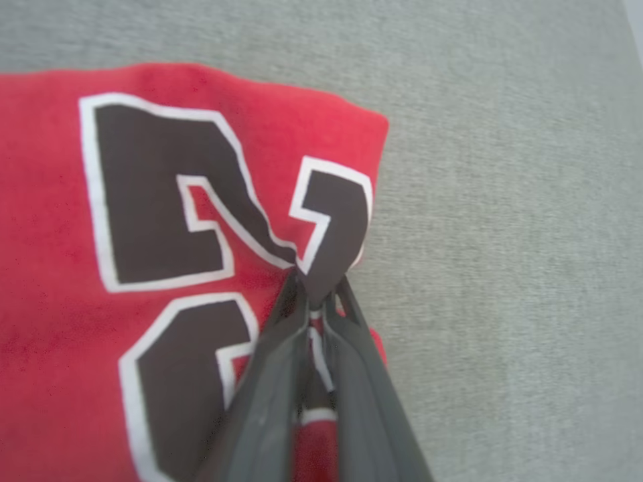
> Depth of the surface at x=430, y=130 from the viewer? (in cm) Round it. Answer in JSON.
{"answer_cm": 14}
> Depth to the surface at x=522, y=325, please. (in cm) Round it. Answer in JSON.
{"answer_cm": 13}
> depth check: the surface at x=637, y=184 vs the surface at x=263, y=213, which is farther
Answer in JSON.
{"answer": "surface at x=637, y=184"}
> From where this photo was taken, how far away is the surface at x=4, y=325? (in cm) Round it. Answer in JSON.
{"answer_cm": 8}
> does the surface at x=453, y=63 exceed 9 cm in distance from the camera
Answer in JSON.
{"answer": true}
> Distance of the surface at x=94, y=189 from camera < 5.4 cm? Answer in JSON.
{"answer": false}
